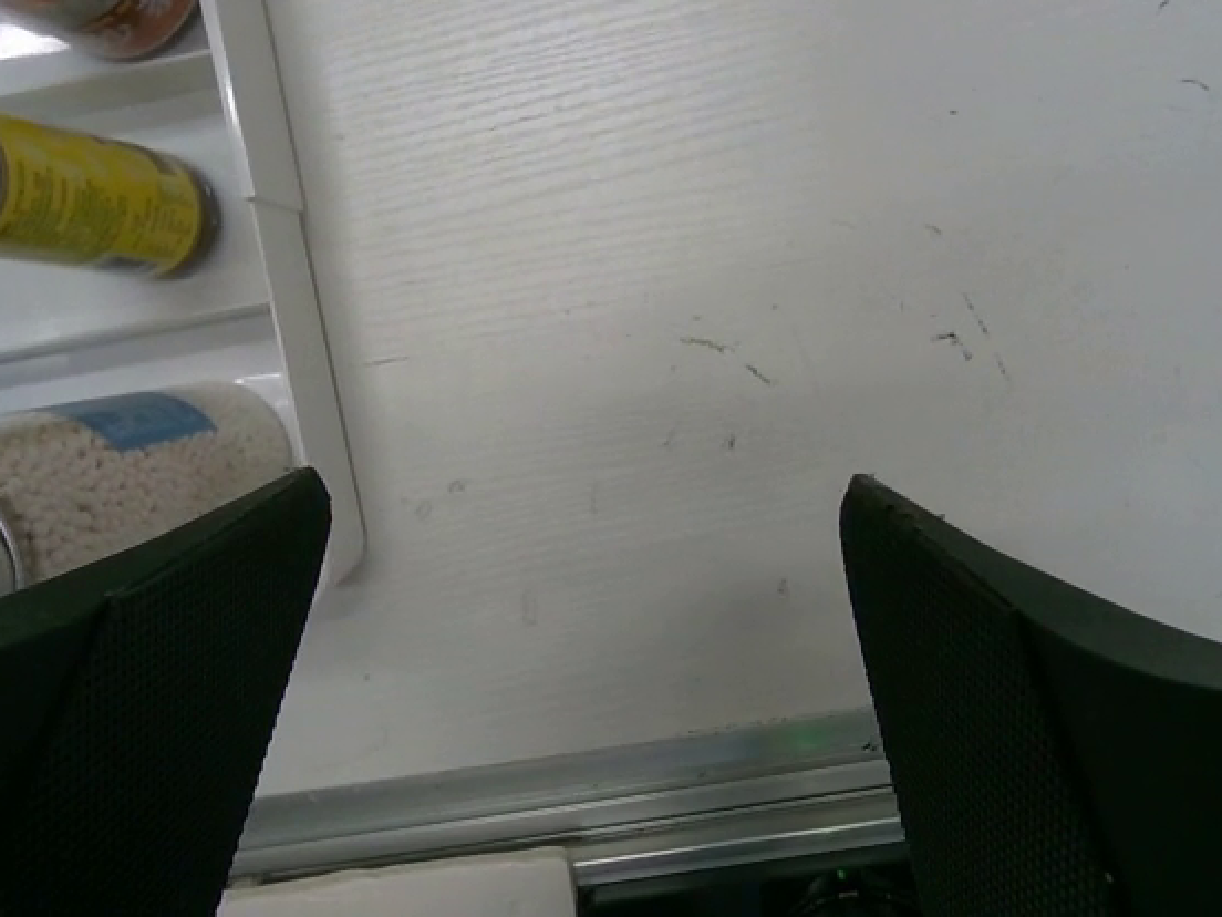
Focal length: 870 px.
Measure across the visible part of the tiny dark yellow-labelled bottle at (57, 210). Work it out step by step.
True span ≈ 3.6 cm
Edge pixels: (51, 261), (68, 131)
Apparent span = √((68 − 51)² + (261 − 131)²) = 131 px
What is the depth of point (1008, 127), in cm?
29.4
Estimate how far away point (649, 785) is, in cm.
32.7
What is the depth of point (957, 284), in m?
0.30
